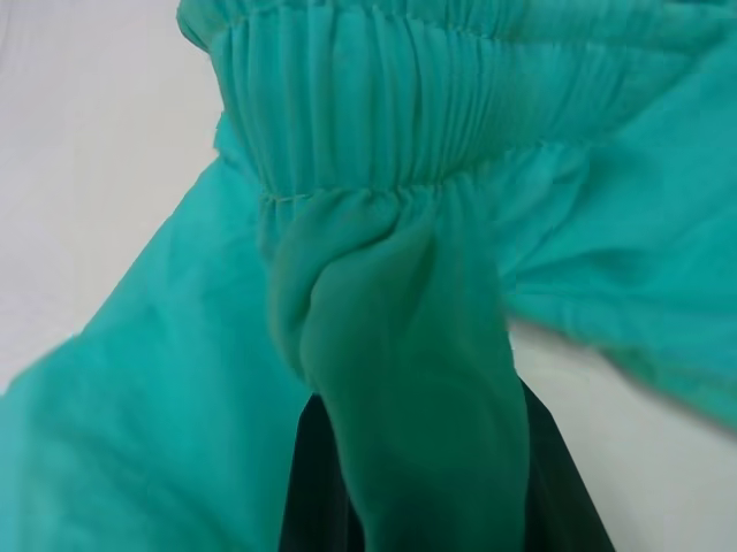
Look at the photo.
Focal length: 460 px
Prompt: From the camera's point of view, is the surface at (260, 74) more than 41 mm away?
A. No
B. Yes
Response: B

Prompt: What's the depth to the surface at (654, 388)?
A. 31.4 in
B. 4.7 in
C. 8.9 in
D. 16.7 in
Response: B

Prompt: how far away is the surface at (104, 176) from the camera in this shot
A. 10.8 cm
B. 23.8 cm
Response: B

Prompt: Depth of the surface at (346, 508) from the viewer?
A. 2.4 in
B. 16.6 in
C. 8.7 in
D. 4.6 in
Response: A

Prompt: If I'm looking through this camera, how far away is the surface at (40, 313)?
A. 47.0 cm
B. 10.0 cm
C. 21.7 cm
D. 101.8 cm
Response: C

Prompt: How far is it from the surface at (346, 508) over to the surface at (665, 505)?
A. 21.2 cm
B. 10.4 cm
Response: B

